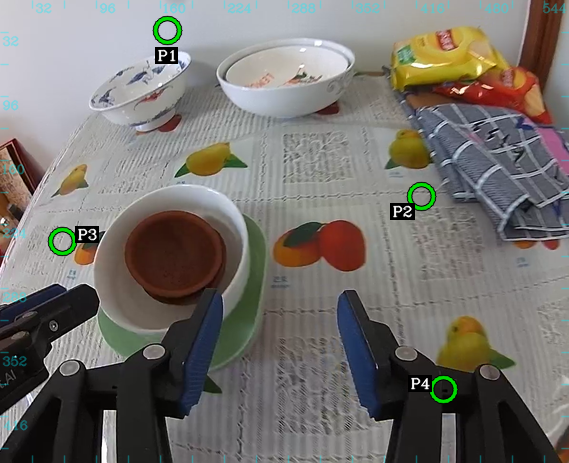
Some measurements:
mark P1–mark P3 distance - 39 cm.
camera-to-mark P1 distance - 40 cm.
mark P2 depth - 28 cm.
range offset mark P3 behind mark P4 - 24 cm.
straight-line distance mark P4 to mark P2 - 25 cm.
